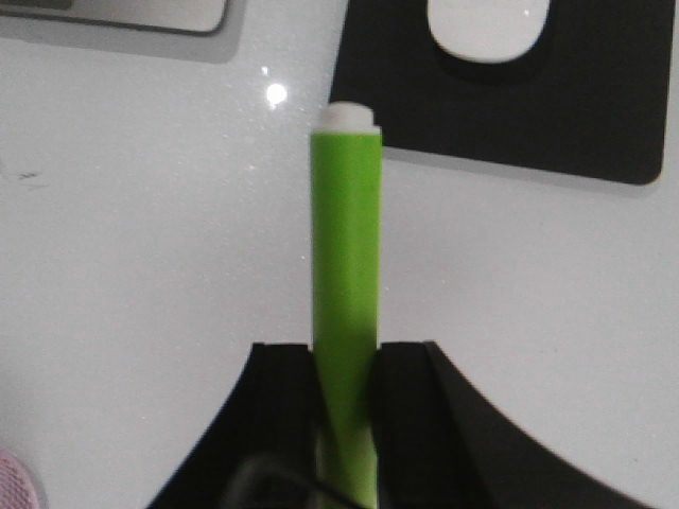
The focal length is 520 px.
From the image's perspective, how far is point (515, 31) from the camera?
0.248 m

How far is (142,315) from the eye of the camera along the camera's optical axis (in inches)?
10.19

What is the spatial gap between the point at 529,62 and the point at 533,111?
2.6cm

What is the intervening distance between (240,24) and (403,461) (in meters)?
0.261

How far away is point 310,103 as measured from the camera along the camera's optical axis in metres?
0.273

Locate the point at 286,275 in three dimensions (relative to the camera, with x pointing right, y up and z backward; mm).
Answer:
(-24, -16, -256)

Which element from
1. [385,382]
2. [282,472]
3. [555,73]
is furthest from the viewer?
[555,73]

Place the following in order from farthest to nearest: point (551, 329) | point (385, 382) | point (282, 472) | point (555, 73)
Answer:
point (555, 73) → point (551, 329) → point (385, 382) → point (282, 472)

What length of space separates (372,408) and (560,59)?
0.738 ft

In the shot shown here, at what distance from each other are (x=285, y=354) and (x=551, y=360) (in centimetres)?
17.0

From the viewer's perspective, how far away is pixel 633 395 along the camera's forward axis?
0.232 metres

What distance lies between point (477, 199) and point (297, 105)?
10.4 cm

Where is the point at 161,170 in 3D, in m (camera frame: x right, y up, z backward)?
(-0.091, 0.038, -0.273)

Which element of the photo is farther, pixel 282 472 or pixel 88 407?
pixel 88 407

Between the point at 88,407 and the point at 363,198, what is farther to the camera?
the point at 88,407

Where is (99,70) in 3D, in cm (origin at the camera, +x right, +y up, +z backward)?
(-12.9, 9.4, -28.7)

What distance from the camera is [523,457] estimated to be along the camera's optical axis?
76mm

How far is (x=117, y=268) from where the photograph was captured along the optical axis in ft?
0.869

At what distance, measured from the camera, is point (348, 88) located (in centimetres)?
26.9

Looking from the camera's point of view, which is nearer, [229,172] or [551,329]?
[551,329]

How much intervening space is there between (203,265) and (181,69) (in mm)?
108

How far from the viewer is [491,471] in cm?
7.2

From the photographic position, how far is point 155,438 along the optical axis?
9.73 inches
